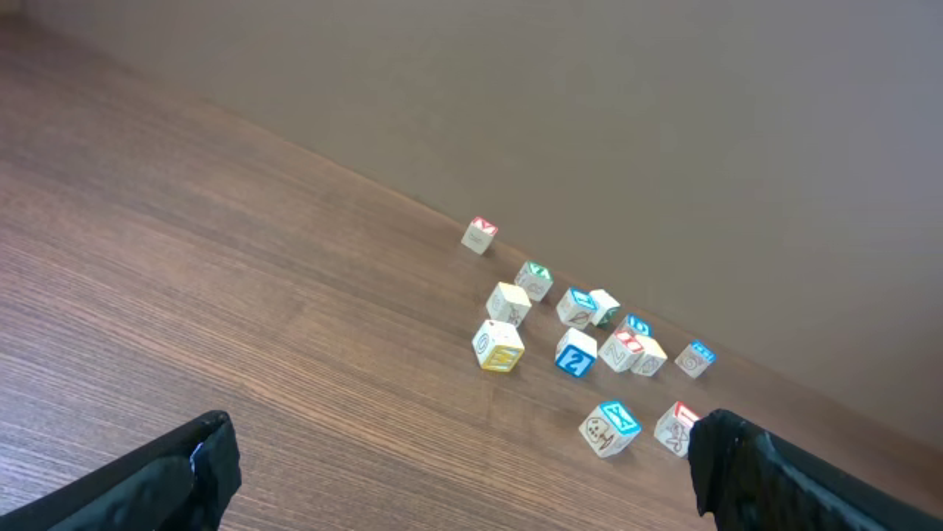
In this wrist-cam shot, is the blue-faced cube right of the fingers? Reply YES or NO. YES
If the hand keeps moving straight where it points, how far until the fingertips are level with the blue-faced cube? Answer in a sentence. It's 209 millimetres.
